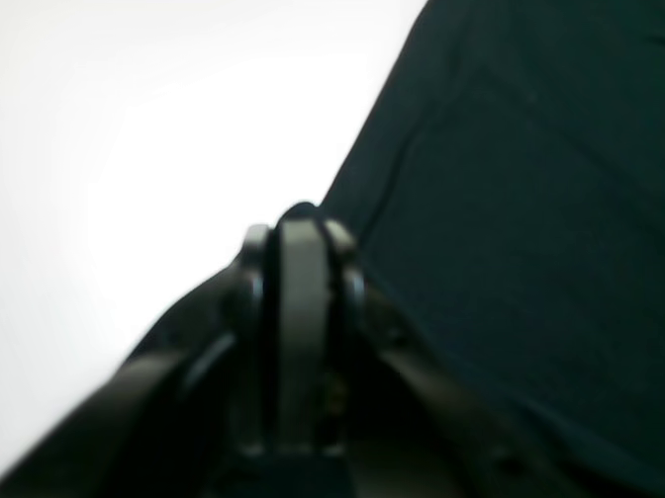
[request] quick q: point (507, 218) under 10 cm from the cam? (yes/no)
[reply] no
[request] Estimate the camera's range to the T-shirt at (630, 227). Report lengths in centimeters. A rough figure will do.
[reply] 29 cm
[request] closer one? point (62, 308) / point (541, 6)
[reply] point (62, 308)
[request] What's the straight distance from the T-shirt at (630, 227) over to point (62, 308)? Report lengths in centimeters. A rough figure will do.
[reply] 27 cm
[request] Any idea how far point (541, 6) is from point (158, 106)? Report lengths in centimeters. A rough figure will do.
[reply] 25 cm
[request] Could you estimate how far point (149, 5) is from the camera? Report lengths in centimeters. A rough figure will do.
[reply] 23 cm
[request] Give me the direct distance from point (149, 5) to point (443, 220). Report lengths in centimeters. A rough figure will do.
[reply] 16 cm
